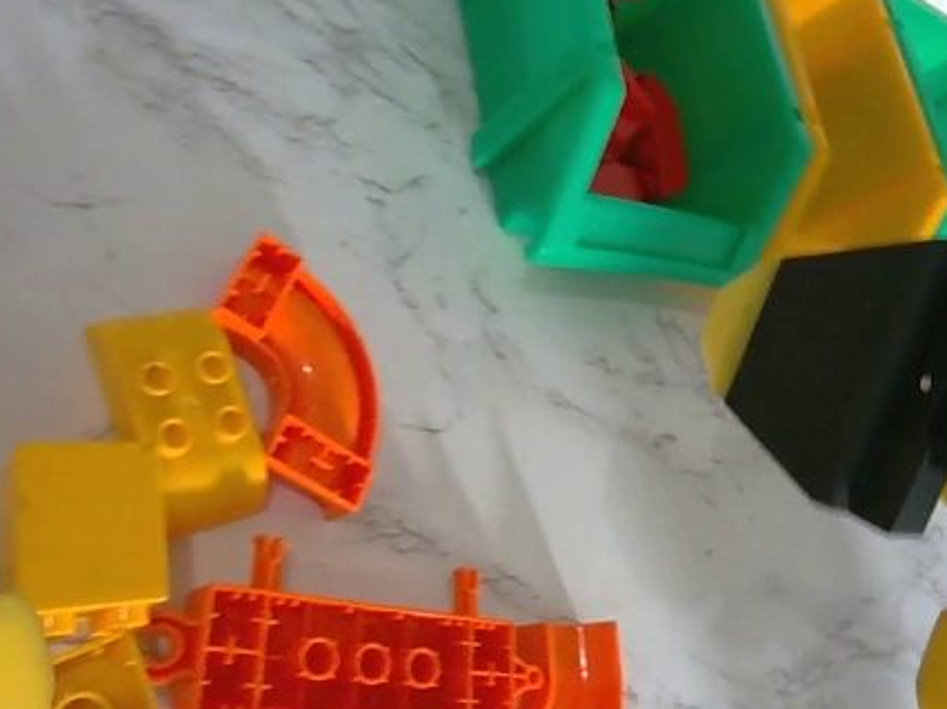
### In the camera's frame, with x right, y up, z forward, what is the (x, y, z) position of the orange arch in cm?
-5.2, 0.2, 26.5

